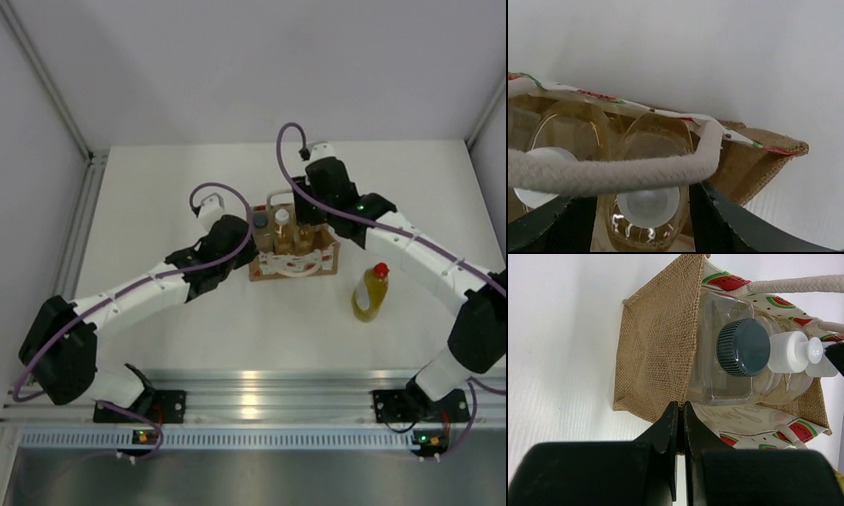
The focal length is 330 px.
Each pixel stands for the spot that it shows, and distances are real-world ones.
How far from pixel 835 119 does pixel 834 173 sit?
0.181 feet

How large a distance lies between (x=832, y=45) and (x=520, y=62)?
12.85 inches

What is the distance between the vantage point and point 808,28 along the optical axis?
351 mm

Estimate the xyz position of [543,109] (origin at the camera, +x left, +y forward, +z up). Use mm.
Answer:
(79, 188, 10)

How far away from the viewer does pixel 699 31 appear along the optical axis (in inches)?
13.57

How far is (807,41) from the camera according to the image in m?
0.350

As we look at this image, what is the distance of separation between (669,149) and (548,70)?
0.695 ft

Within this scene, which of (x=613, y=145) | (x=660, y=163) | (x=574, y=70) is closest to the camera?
(x=660, y=163)

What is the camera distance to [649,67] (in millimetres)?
339

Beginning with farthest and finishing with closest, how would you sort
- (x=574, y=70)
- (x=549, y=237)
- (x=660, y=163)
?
(x=574, y=70), (x=660, y=163), (x=549, y=237)

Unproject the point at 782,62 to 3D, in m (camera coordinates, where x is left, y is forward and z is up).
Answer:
(-0.110, 0.347, 0.066)

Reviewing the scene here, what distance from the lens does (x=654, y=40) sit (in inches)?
13.45

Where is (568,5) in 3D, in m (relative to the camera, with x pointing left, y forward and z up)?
(0.115, 0.340, 0.129)

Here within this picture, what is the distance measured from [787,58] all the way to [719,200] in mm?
275

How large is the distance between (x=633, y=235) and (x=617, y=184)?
0.325 ft

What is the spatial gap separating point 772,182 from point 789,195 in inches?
0.87

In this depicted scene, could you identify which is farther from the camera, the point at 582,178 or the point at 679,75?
the point at 679,75

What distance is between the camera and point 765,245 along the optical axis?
0.239ft

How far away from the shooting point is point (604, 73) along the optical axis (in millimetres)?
336

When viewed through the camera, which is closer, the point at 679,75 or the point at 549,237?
the point at 549,237

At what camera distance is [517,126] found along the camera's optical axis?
17.6 centimetres

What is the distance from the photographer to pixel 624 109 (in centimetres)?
18.7
